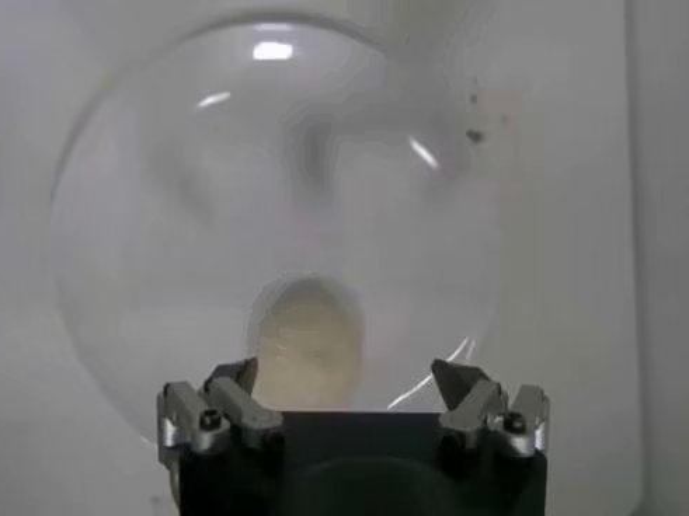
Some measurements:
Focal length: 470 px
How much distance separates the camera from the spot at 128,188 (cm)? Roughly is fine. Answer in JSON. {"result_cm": 32}
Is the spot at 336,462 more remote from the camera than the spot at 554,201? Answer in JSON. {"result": false}
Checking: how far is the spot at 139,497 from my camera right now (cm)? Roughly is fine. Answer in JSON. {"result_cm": 33}
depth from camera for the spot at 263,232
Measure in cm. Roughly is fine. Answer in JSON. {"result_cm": 35}
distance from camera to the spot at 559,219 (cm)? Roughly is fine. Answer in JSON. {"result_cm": 42}
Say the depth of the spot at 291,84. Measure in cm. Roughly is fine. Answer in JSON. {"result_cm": 35}
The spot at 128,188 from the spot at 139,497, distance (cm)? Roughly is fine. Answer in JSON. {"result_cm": 23}
